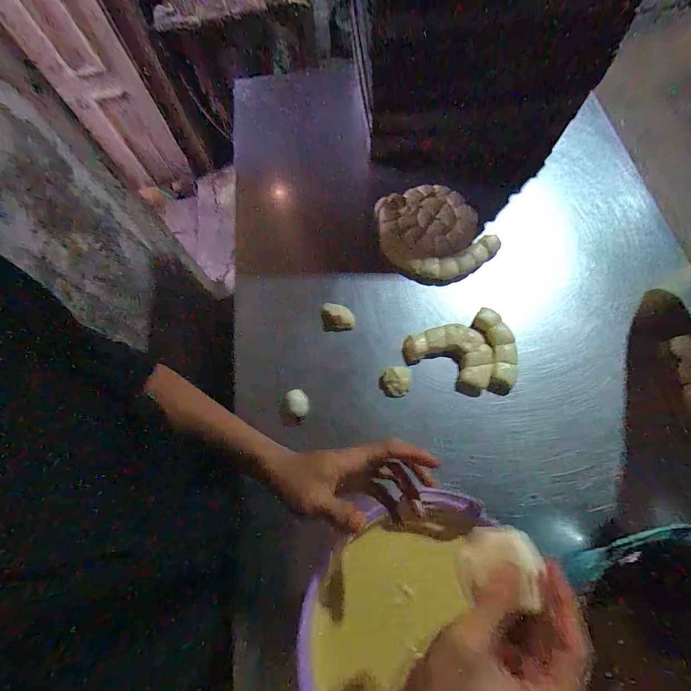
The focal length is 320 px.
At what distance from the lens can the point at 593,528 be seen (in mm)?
478

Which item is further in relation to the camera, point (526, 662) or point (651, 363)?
point (651, 363)

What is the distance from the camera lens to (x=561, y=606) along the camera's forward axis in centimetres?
21.6

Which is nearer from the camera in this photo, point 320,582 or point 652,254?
point 320,582

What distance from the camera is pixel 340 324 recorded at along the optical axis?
1.955ft

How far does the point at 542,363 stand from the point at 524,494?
22.1cm

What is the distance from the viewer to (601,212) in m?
0.682

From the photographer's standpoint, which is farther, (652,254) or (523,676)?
(652,254)

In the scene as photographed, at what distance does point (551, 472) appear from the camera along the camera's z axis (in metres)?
0.513

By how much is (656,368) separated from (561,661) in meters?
0.574

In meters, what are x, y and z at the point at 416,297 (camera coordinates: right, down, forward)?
(0.137, -0.093, 0.622)

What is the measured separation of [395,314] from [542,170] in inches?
19.99

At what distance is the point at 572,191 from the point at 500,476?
61.9cm

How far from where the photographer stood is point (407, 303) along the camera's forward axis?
0.619 meters

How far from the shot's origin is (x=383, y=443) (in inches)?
12.26

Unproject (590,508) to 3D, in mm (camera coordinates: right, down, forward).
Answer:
(372, 247, 490)

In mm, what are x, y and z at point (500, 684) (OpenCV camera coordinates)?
(99, 216, 206)

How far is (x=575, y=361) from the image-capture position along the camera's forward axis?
569mm

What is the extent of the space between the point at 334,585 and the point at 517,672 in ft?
0.767

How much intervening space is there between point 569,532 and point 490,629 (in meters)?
0.350

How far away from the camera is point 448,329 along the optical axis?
1.905 feet

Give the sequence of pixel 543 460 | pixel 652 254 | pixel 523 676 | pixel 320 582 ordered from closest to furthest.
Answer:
pixel 523 676
pixel 320 582
pixel 543 460
pixel 652 254

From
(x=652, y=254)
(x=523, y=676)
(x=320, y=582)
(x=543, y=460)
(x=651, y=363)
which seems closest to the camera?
(x=523, y=676)
